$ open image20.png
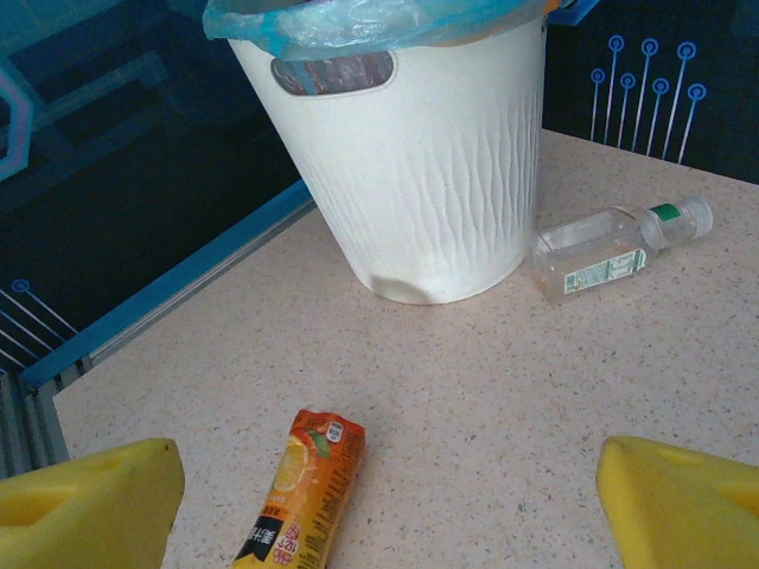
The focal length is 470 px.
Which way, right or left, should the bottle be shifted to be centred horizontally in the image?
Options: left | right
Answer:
left
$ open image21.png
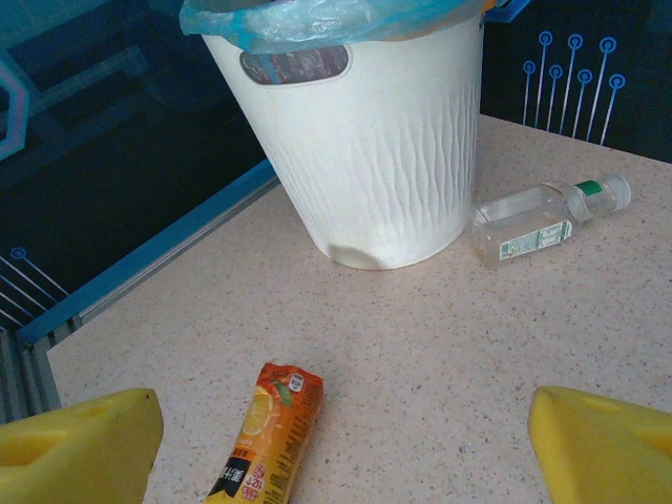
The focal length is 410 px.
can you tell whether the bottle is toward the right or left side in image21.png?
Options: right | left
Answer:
right
